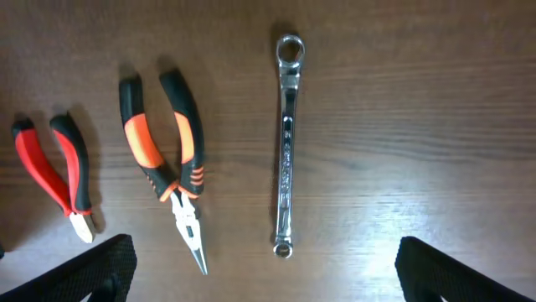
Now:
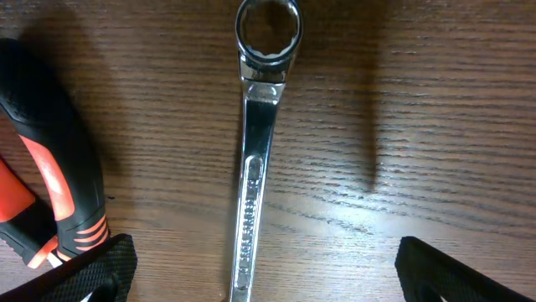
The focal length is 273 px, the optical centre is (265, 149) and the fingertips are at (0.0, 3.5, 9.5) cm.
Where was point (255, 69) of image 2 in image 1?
[285, 69]
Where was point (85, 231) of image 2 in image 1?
[195, 170]
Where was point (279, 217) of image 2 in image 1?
[304, 162]
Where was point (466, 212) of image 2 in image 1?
[422, 147]
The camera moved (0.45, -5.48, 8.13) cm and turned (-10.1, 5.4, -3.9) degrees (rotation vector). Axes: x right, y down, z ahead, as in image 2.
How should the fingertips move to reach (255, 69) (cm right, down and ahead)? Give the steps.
Same point in image 1: (285, 69)
Lens distortion: small
Without the rotation = (285, 69) rotated by (10.1, -5.4, 3.9) degrees = (267, 15)
Parallax in y = 15 - 69 = -54 px
Pixels from centre = 15 - 149 = -134 px
Depth = (focal length * move down - pixels from centre * move ahead) / parallax = (273 * (-5.48) - (-134) * 8.13) / (-54) = (-1496.04 - (-1089.42)) / (-54) = -406.62 / (-54) = 7.5 cm
Right of the camera = (x - centre x) * depth / focal length = (255 - 265) * 7.5 / 273 = -0.3 cm
Down from the camera = (y - centre y) * depth / focal length = (69 - 149) * 7.5 / 273 = -2.2 cm
From the fingertips = (right, down, depth) - fingertips = (-0.3, -2.2, 7.5) - (0.0, 3.5, 9.5) = (-0.3, -5.7, -2.0) cm
Between the fingers? no
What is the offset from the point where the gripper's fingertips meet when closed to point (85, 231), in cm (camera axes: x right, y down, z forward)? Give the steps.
Same point in image 1: (195, 170)
Lens distortion: small
Without the rotation = (195, 170) rotated by (10.1, -5.4, 3.9) degrees = (167, 116)
Parallax in y = 116 - 231 = -115 px
Pixels from centre = 116 - 149 = -33 px
Depth = (focal length * move down - pixels from centre * move ahead) / parallax = (273 * (-5.48) - (-33) * 8.13) / (-115) = (-1496.04 - (-268.29)) / (-115) = -1227.75 / (-115) = 10.7 cm
Right of the camera = (x - centre x) * depth / focal length = (85 - 265) * 10.7 / 273 = -7.1 cm
Down from the camera = (y - centre y) * depth / focal length = (231 - 149) * 10.7 / 273 = 3.2 cm
From the fingertips = (right, down, depth) - fingertips = (-7.1, 3.2, 10.7) - (0.0, 3.5, 9.5) = (-7.1, -0.3, 1.2) cm
Between the fingers? no
